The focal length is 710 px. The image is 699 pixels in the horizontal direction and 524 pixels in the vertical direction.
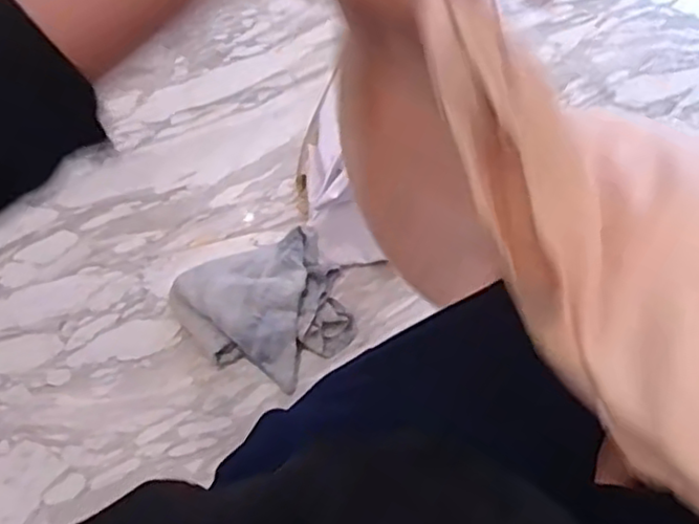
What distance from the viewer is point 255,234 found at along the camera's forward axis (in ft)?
4.350

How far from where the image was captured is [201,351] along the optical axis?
3.964 feet

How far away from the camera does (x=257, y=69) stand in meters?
1.564

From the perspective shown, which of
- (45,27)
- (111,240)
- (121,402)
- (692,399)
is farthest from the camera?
(111,240)

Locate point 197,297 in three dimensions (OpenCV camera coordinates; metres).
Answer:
(-0.260, 0.061, 1.211)

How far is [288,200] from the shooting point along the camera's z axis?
136.3cm

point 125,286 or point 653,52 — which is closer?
point 125,286

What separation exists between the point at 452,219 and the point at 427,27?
0.968 feet

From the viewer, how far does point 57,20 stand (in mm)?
342

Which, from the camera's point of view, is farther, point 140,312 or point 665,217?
point 140,312

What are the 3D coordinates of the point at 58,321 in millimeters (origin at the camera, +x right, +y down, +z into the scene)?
(-525, 107, 1277)

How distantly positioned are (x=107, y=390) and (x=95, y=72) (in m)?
0.934

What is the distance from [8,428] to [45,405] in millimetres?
66

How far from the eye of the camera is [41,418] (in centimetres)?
118.8

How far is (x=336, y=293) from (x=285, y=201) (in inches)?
9.11

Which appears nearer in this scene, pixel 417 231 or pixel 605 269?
pixel 605 269

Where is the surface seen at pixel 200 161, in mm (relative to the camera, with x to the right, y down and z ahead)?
(-303, -203, 1448)

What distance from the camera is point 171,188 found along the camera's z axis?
142.3 cm

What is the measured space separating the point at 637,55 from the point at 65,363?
4.130ft

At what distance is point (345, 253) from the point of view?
127.6 centimetres

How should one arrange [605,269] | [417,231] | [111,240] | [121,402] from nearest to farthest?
[605,269] → [417,231] → [121,402] → [111,240]

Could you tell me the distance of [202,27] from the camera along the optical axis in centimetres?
153.4

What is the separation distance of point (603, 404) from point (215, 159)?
3.798 ft
